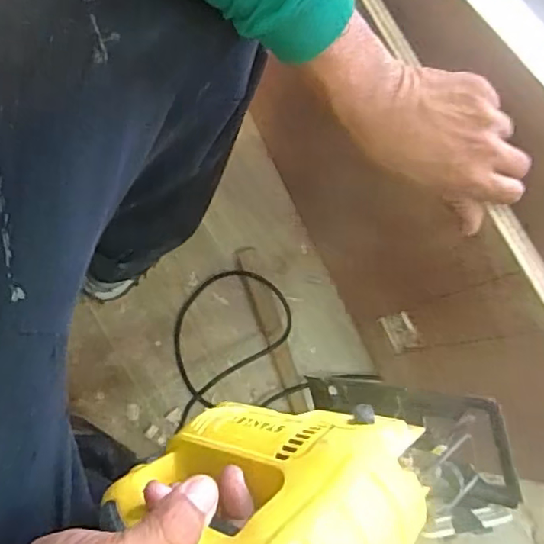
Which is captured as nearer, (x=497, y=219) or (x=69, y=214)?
(x=69, y=214)

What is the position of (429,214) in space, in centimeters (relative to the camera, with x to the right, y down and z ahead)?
(14.5, -5.6, 52.3)

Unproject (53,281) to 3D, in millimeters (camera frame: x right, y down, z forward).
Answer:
(-149, 5, 360)

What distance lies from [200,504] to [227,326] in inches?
19.28

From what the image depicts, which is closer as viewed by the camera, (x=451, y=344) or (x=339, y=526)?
(x=339, y=526)

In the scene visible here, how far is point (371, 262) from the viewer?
0.663 metres

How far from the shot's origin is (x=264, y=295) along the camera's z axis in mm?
773

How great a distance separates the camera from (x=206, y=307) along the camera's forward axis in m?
0.782

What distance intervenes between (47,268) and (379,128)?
0.840 feet

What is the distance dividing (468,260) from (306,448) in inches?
9.90

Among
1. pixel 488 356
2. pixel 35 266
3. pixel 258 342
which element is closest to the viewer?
pixel 35 266

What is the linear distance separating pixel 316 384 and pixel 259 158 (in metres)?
0.455

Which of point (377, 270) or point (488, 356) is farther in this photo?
point (377, 270)

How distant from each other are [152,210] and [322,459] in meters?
0.347

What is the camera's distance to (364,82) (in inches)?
14.80

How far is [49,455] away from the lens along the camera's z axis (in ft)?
1.137

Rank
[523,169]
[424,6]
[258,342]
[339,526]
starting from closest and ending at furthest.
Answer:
[339,526] < [523,169] < [424,6] < [258,342]

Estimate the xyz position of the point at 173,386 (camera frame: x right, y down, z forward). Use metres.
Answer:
(-0.139, 0.155, 0.769)

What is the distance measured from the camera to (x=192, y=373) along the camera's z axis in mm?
769

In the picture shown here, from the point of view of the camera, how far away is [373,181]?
1.918 ft

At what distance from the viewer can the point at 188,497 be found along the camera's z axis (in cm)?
29.1

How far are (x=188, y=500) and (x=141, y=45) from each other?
284 mm

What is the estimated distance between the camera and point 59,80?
356 millimetres
